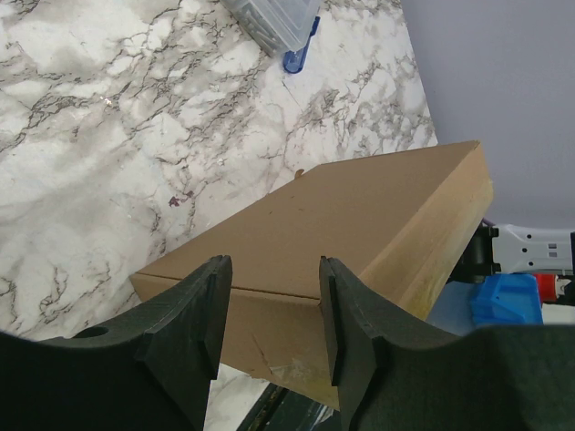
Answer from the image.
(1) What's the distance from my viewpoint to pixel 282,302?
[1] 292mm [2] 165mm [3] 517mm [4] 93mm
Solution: 2
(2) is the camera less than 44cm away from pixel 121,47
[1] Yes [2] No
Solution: 1
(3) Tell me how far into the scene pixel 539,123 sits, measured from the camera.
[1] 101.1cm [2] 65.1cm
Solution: 2
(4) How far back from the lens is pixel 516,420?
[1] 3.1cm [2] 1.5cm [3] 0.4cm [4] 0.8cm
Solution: 1
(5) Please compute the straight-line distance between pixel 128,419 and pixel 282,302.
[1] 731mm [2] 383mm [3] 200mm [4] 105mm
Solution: 4
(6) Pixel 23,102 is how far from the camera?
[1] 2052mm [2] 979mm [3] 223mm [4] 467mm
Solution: 3
